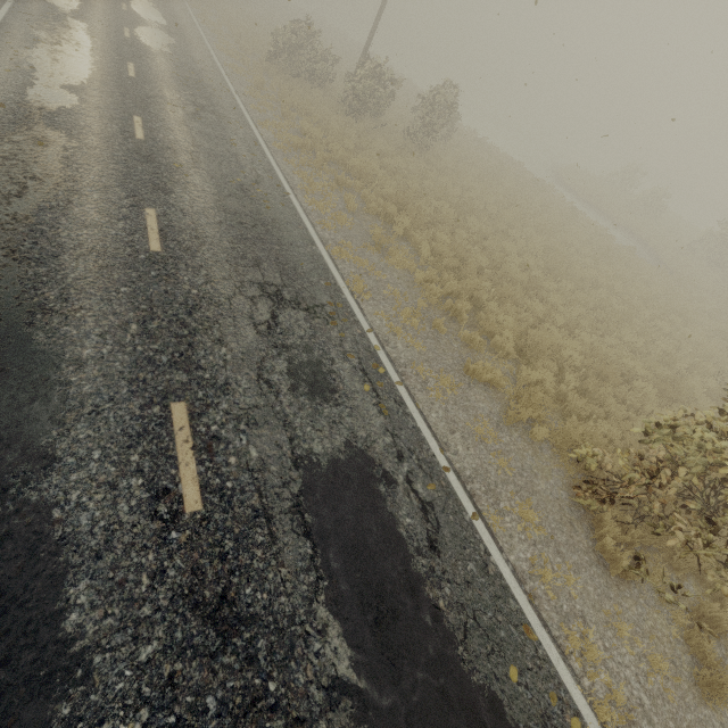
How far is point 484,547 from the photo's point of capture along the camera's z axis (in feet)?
16.7

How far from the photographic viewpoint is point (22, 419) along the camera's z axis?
412 centimetres

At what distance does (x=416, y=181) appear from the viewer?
15594 mm

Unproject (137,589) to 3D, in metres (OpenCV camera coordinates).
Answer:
(-2.15, 2.14, 3.46)

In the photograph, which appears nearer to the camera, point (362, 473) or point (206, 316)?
point (362, 473)

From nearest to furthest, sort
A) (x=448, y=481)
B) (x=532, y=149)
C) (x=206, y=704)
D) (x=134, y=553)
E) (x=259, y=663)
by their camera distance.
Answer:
(x=206, y=704) < (x=259, y=663) < (x=134, y=553) < (x=448, y=481) < (x=532, y=149)

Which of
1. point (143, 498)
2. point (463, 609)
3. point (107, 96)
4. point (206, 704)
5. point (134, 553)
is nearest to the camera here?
point (206, 704)

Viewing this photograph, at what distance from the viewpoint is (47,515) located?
361cm

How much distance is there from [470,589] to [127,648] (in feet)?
12.1

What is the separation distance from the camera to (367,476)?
5141 mm

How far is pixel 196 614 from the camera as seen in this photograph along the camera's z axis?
3.47 m

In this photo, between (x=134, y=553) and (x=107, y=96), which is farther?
(x=107, y=96)

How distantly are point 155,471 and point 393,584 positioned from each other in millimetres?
3066

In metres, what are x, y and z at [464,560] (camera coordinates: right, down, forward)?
(1.34, 2.61, 4.84)

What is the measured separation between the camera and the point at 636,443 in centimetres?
765

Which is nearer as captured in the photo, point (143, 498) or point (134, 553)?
point (134, 553)

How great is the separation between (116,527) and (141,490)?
1.33ft

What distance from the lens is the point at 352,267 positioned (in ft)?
30.1

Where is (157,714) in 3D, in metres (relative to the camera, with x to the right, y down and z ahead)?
(-1.69, 2.87, 2.98)

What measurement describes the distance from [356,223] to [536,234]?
9139mm

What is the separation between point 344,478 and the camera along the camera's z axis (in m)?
4.98

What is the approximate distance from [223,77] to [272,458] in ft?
60.1

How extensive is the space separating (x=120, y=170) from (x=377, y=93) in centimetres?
1518
